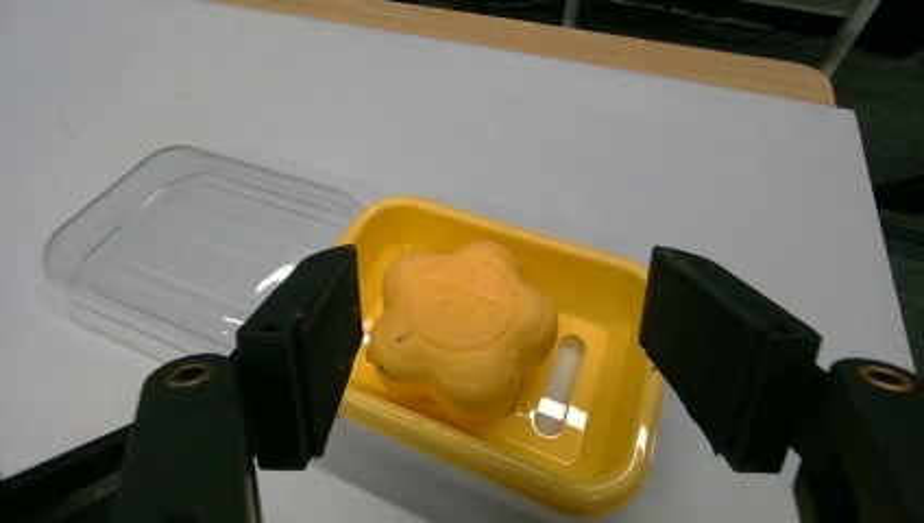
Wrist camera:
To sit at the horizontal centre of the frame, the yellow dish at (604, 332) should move left.
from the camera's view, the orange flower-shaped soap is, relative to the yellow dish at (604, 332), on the left.
